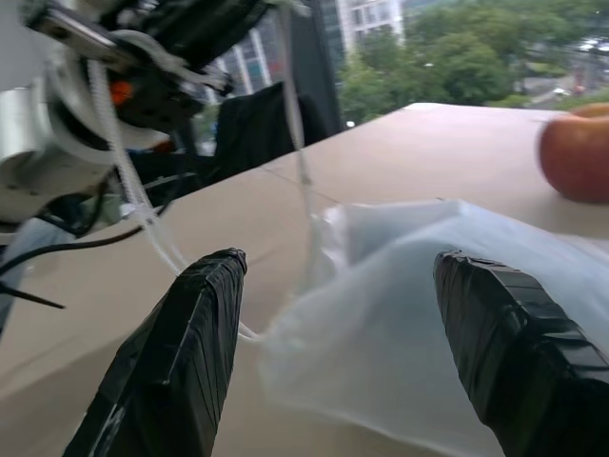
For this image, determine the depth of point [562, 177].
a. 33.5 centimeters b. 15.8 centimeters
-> a.
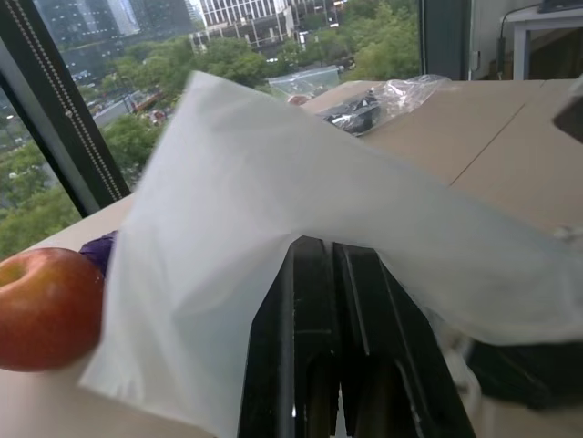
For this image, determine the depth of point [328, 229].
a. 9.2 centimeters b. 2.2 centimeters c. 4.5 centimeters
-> a.
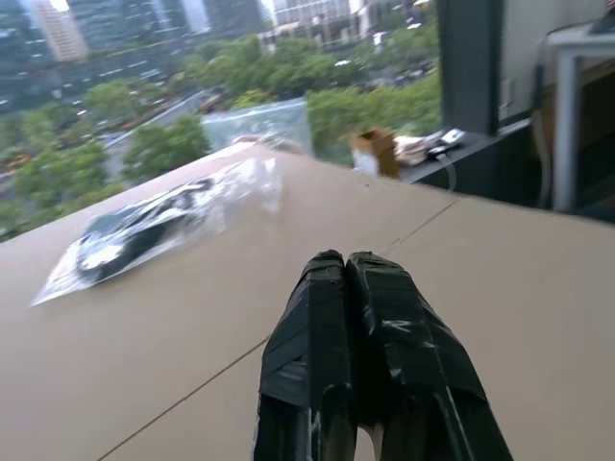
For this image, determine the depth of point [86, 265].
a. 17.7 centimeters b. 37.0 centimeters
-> b.
